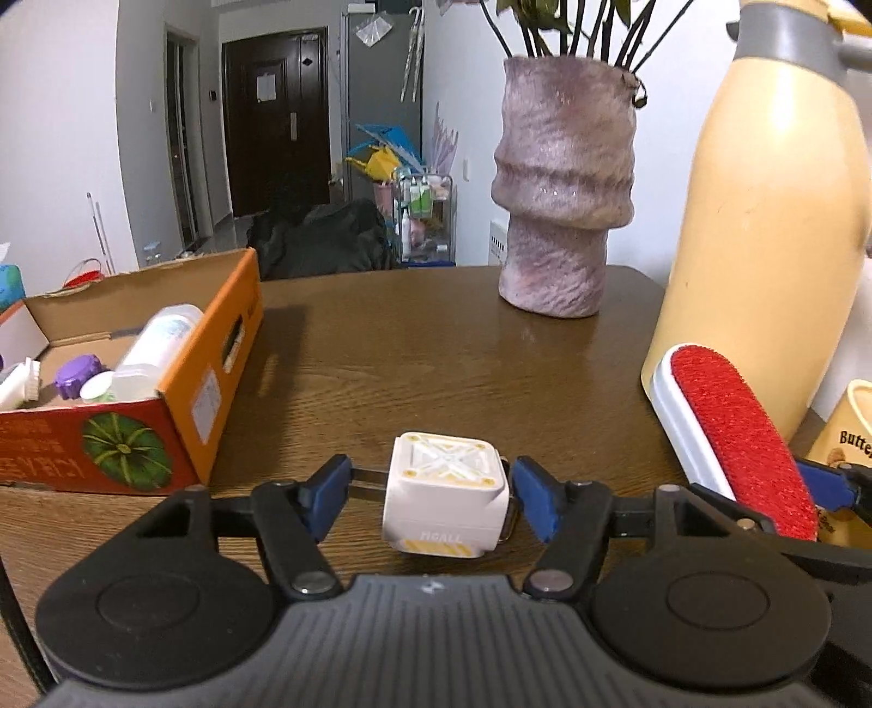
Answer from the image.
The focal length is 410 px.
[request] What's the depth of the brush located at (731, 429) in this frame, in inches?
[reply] Somewhere near 5.8 in.
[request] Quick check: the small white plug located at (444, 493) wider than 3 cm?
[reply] Yes
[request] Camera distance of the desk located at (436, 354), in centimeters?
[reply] Approximately 32.5 cm.
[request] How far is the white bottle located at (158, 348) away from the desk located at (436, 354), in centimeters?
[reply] I get 20.6 cm.
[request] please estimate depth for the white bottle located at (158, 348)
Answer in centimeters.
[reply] Estimated at 20.3 cm.
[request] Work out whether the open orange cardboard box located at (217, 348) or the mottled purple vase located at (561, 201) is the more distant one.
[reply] The mottled purple vase lies farther out.
